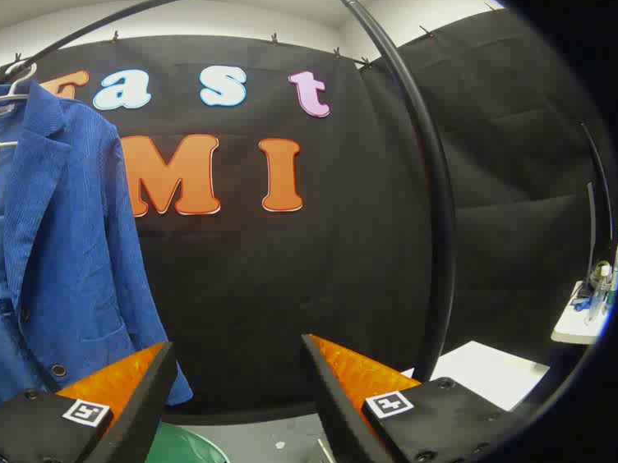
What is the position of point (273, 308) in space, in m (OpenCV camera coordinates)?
(-0.138, 0.369, 1.074)

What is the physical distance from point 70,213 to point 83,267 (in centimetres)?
9.4

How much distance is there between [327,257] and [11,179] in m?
1.108

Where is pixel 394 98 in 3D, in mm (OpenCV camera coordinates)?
(528, -800, 1238)

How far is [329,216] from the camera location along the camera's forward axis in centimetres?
115.7

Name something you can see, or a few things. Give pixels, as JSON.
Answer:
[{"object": "small shelf", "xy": [578, 318]}, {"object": "white table", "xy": [491, 368]}]

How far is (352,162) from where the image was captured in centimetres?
119.6

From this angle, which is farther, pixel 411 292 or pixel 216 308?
pixel 411 292

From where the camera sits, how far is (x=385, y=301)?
4.097ft

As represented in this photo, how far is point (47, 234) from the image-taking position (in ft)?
0.777

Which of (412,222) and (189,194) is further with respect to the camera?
(412,222)

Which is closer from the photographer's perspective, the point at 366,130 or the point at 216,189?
the point at 216,189

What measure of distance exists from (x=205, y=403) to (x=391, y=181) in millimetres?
1526

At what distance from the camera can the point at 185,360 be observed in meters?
0.905

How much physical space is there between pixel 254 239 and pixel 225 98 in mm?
710

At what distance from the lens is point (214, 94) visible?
0.956 metres

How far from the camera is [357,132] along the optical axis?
121.2cm

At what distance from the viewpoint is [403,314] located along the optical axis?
1.280 m
